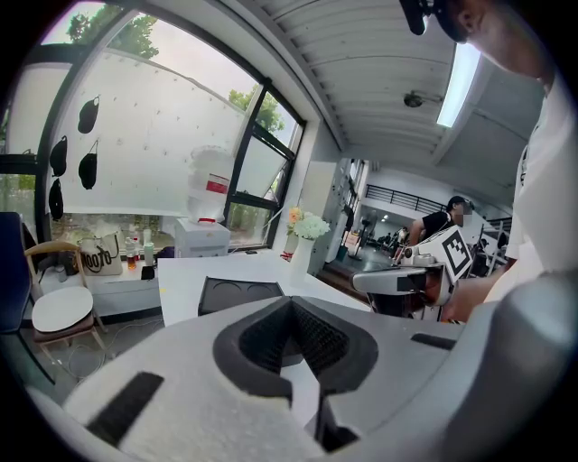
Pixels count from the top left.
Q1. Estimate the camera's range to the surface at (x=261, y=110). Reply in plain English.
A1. Along the camera's viewing axis, the surface at (x=261, y=110) is 1.36 meters out.

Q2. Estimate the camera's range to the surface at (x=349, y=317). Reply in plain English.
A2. Along the camera's viewing axis, the surface at (x=349, y=317) is 0.07 meters out.

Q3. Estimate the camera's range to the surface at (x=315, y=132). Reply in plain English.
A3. Along the camera's viewing axis, the surface at (x=315, y=132) is 1.86 meters out.

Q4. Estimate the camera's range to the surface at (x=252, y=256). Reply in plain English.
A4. Along the camera's viewing axis, the surface at (x=252, y=256) is 0.82 meters out.

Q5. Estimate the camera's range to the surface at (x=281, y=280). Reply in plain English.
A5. Along the camera's viewing axis, the surface at (x=281, y=280) is 0.65 meters out.

